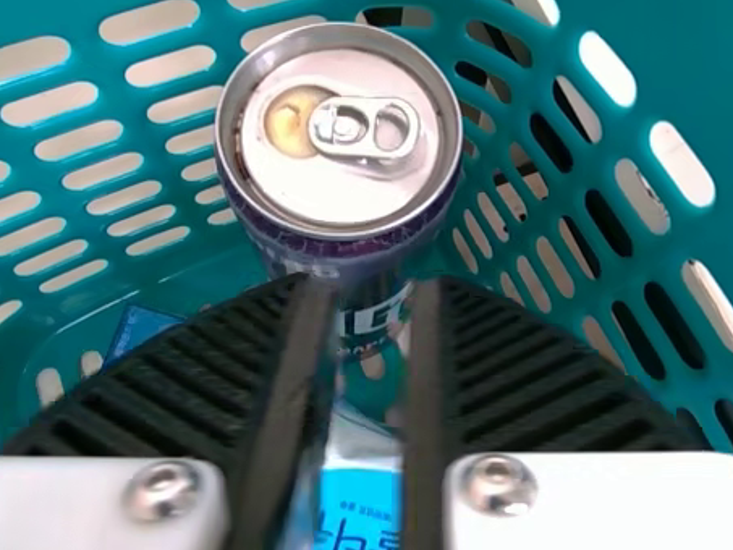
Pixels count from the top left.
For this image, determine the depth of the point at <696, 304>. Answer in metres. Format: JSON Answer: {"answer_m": 0.148}
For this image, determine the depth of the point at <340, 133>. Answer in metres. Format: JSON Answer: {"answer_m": 0.140}
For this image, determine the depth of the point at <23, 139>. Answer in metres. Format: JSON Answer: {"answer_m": 0.184}
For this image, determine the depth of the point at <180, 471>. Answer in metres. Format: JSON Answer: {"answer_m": 0.071}
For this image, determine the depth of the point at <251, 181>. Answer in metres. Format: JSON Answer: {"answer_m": 0.140}
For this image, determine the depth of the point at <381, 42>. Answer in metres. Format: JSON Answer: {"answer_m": 0.148}
